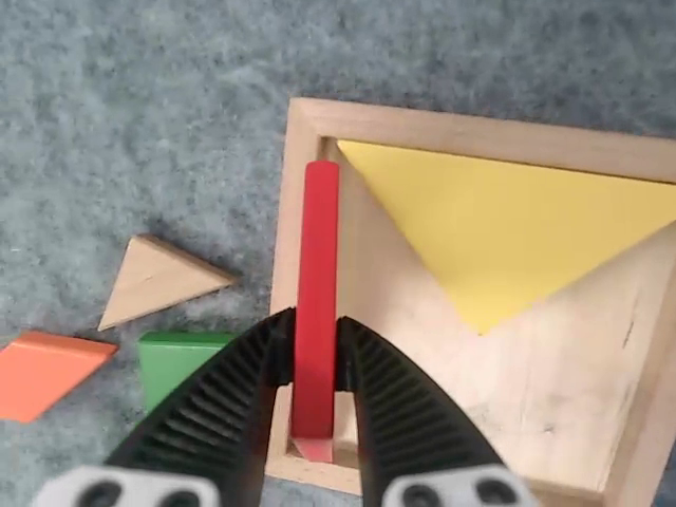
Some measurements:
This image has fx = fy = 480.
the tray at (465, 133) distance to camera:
133 mm
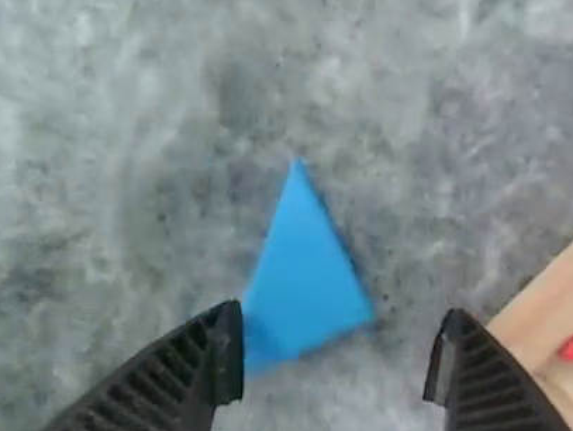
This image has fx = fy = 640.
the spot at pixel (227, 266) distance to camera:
149 mm
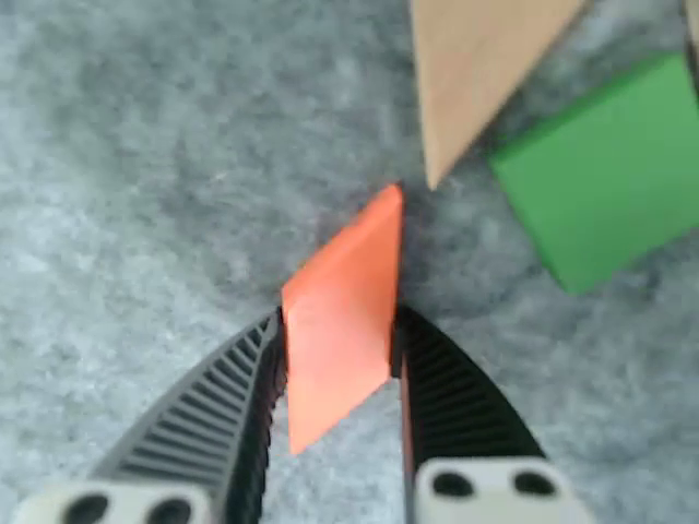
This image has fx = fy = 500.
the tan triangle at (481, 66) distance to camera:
88 mm
